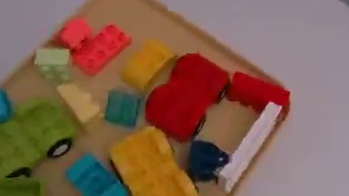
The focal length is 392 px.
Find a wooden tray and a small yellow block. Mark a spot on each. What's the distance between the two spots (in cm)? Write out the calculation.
Wooden tray: at (224, 125), depth ~ 43.2 cm
Small yellow block: at (146, 63), depth ~ 42.7 cm
Gap in the image plane ~ 10.9 cm
Depth gap = 43.2 - 42.7 = 0.5 cm
Total distance = sqrt(gap in the image plane**2 + depth gap**2) = sqrt(10.9**2 + 0.5**2) = 10.9 cm
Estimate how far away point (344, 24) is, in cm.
50.9
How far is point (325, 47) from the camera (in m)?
0.49
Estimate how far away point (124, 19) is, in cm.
46.4
